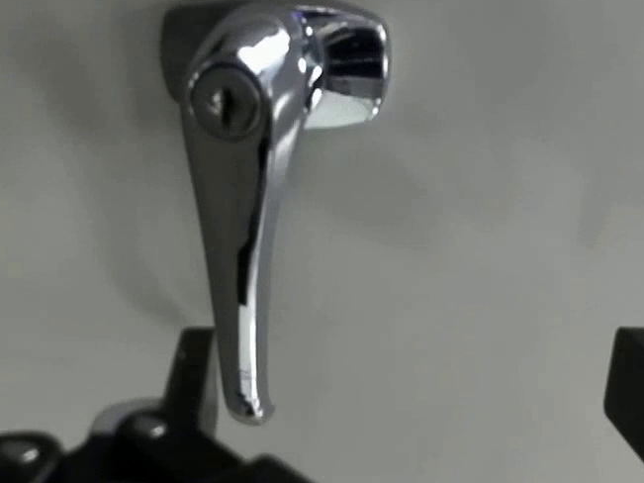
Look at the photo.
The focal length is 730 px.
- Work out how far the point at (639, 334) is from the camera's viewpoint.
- 155 mm
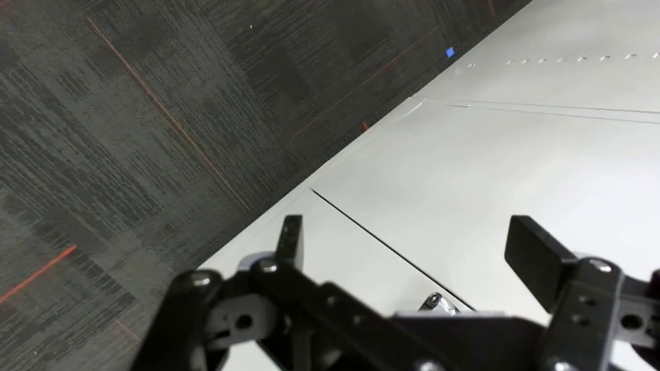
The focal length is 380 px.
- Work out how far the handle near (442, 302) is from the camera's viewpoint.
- 499 mm
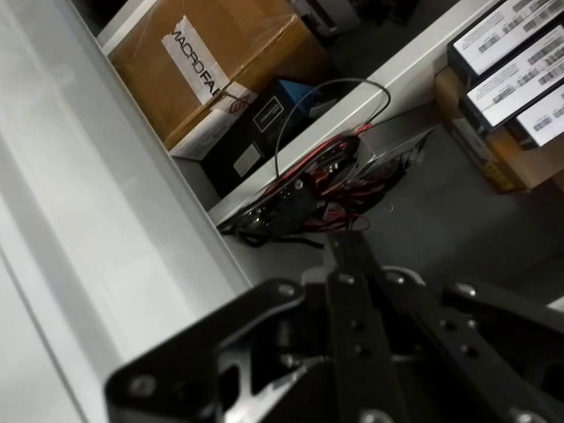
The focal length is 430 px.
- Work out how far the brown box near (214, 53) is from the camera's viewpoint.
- 536 mm
